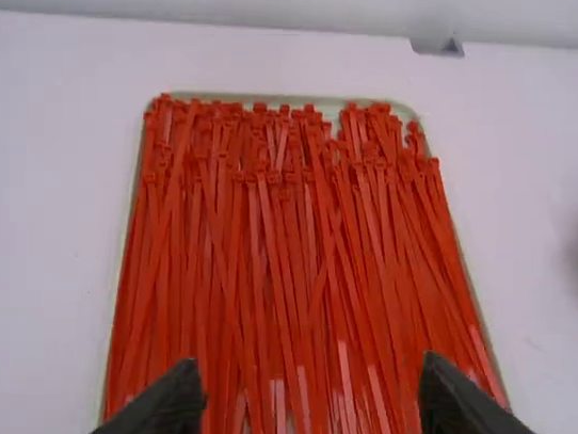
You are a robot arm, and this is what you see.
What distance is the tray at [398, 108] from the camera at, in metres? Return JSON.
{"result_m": 0.420}
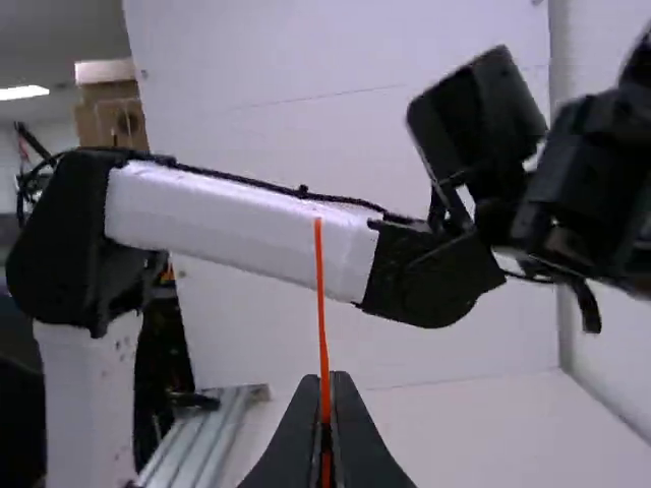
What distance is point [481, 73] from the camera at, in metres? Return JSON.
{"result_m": 0.212}
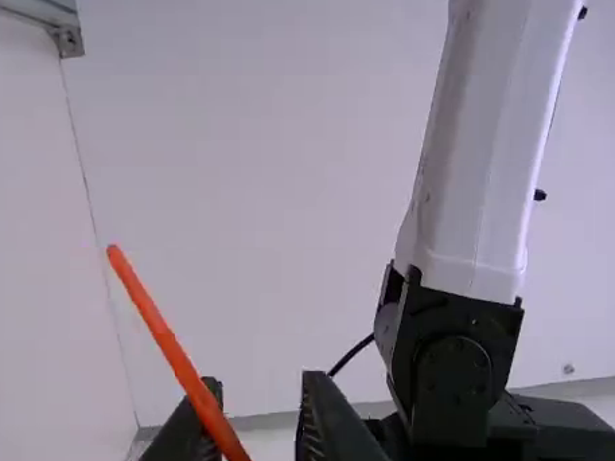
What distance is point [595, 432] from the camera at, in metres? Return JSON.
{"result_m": 0.287}
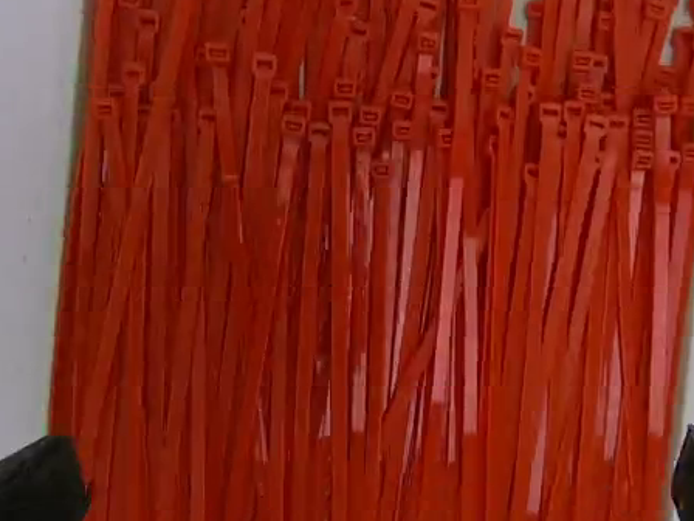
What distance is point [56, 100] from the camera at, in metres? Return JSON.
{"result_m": 0.236}
